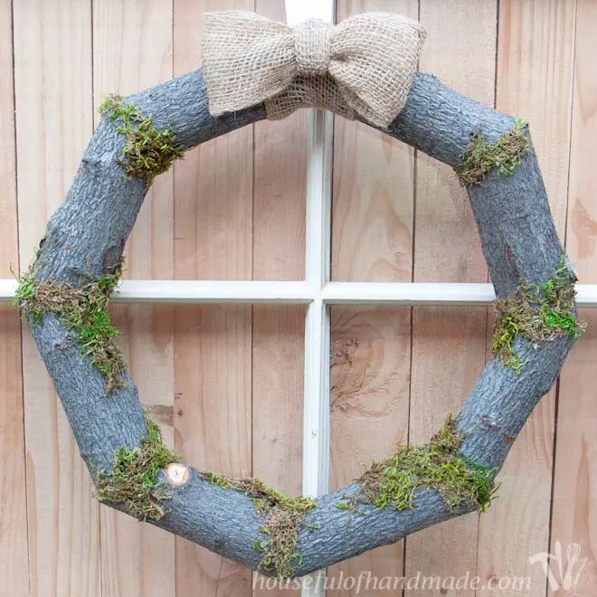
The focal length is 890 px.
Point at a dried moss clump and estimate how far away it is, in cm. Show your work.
Pixel: (429, 475)
Endpoints: (360, 480), (494, 469)
Apparent size = √((494 − 360)² + (480 − 469)²) = 134 px
Actual size ≈ 13.3 cm
Distance from the camera = focal length × actual size ÷ apparent size = 890 × 13.3 ÷ 134 = 88.3 cm
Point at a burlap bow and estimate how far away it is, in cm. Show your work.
Pixel: (311, 63)
Endpoints: (203, 61), (416, 65)
Apparent size = √((416 − 203)² + (65 − 61)²) = 213 px
Actual size ≈ 20.4 cm
Distance from the camera = focal length × actual size ÷ apparent size = 890 × 20.4 ÷ 213 = 85.2 cm
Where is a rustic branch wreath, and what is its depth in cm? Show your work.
Pixel: (392, 479)
Endpoints: (43, 353), (573, 289)
Apparent size = √((573 − 43)² + (353 − 289)²) = 534 px
Actual size ≈ 52.4 cm
Distance from the camera = focal length × actual size ÷ apparent size = 890 × 52.4 ÷ 534 = 87.3 cm
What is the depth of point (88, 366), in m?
0.879
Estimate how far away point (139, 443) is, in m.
0.881
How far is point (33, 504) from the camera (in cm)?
102.7
